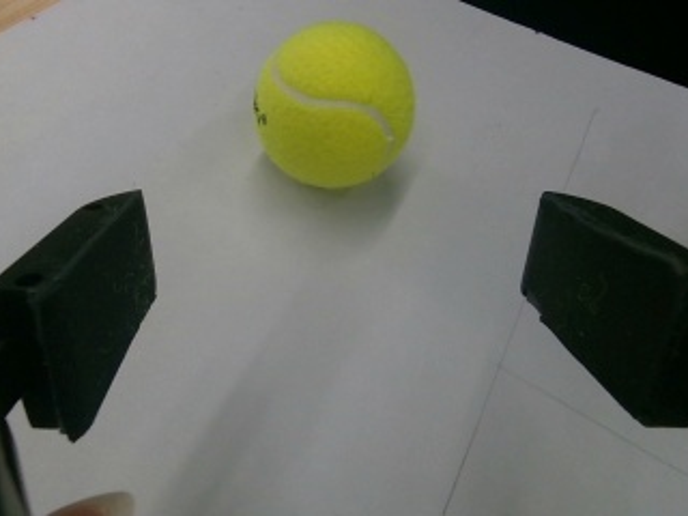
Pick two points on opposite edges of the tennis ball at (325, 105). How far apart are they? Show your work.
Physical size ≈ 6.1 cm
Edge pixels: (254, 105), (413, 105)
Size in the image = 413 - 254 = 159 px
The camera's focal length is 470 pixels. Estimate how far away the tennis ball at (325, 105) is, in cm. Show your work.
Distance from the camera = focal length × physical size / size in the image = 470 × 6.1 / 159 = 18.0 cm
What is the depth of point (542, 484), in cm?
15.3
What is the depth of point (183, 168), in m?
0.211
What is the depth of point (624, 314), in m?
0.076
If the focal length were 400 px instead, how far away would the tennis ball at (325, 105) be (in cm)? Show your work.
Distance from the camera = focal length × physical size / size in the image = 400 × 6.1 / 159 = 15.3 cm
